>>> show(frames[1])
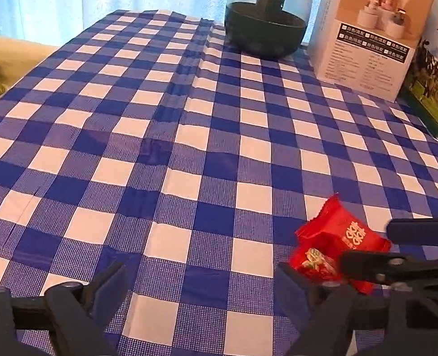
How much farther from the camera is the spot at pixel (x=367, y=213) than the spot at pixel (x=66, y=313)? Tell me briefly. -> Approximately 7.4 inches.
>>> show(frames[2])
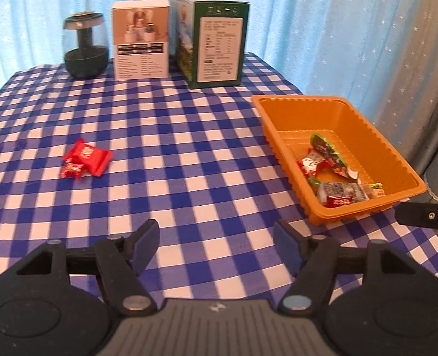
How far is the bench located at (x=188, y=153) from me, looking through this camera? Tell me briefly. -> Maybe 17.2 inches.
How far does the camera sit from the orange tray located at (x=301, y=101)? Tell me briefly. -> 19.1 inches.
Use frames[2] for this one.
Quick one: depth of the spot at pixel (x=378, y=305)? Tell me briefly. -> Roughly 2.2 inches.
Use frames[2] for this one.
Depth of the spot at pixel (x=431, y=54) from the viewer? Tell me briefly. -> Its depth is about 31.8 inches.
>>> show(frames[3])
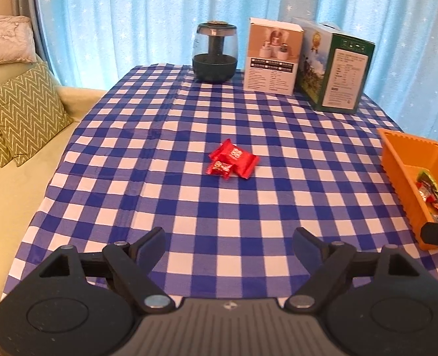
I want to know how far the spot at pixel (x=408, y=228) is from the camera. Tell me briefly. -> It's 12.2 inches away.
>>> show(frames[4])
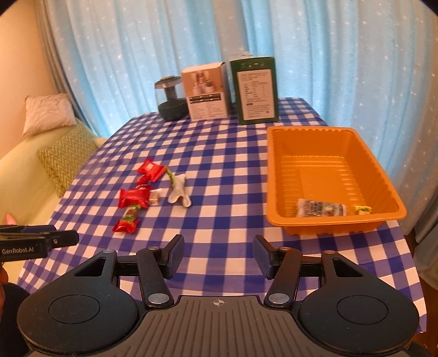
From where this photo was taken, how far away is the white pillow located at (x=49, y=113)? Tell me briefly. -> Its depth is about 39.9 inches.
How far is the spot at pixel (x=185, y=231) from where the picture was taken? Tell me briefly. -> Maybe 13.4 inches.
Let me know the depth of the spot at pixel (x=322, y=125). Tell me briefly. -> I'd say 21.1 inches.
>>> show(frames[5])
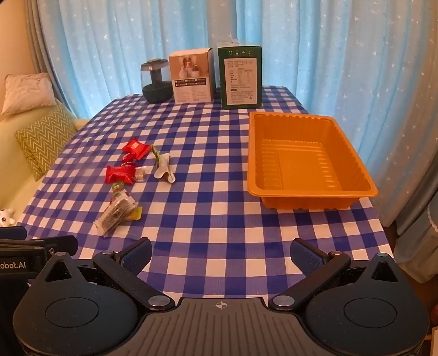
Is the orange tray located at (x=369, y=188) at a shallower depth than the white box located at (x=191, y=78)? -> yes
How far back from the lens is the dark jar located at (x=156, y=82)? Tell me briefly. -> It's about 29.0 inches away.
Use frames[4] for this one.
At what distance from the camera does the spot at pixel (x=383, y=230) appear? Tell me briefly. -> The spot at pixel (x=383, y=230) sits about 10.1 inches away.
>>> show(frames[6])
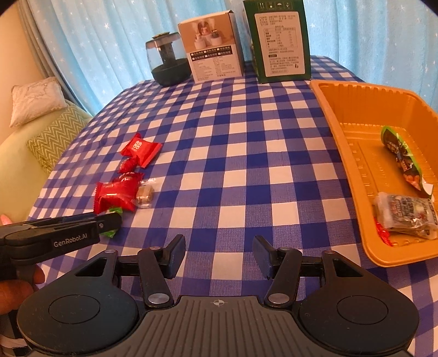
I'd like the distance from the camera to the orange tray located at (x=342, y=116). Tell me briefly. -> Maybe 10.3 inches.
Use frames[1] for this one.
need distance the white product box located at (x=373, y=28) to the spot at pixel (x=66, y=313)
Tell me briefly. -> Straight line: 18.6 inches.
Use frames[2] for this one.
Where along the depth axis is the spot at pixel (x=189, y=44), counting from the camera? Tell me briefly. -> 21.0 inches, roughly.
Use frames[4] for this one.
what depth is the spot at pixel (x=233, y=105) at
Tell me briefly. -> 29.7 inches from the camera.
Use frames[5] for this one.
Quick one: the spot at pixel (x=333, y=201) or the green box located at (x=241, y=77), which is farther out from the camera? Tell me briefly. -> The green box located at (x=241, y=77) sits farther back.
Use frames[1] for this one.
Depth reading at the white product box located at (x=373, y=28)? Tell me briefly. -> Its depth is about 15.5 inches.
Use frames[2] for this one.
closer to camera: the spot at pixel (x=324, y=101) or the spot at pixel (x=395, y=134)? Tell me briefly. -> The spot at pixel (x=324, y=101) is nearer the lens.
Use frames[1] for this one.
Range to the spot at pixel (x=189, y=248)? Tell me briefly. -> Estimated at 8.3 inches.
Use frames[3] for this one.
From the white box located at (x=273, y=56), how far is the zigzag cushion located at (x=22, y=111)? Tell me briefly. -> Somewhere around 41.1 inches.
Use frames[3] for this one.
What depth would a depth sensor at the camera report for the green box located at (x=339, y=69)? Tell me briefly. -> The green box located at (x=339, y=69) sits about 19.0 inches away.
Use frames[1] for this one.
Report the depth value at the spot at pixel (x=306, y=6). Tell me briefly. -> Roughly 17.7 inches from the viewpoint.
